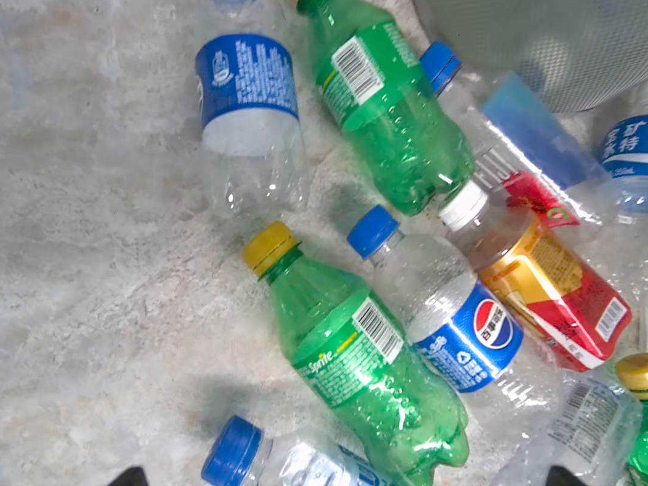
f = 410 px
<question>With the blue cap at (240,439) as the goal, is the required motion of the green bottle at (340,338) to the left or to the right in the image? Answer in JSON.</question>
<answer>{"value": "left"}</answer>
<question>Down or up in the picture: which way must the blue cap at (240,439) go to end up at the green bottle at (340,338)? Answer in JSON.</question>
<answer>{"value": "up"}</answer>
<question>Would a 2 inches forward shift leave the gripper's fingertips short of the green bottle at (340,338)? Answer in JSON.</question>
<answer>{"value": true}</answer>
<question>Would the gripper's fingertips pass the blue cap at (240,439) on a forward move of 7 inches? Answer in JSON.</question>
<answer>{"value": true}</answer>
